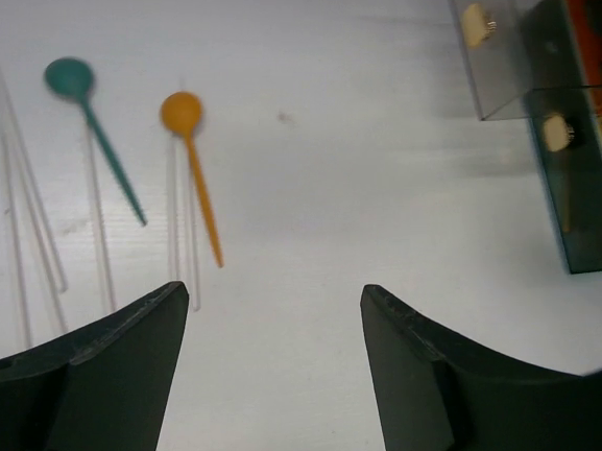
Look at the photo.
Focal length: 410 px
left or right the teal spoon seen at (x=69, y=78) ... left
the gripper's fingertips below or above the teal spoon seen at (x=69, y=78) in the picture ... below
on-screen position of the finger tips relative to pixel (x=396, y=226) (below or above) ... below
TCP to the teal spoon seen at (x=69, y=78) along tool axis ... 274 mm
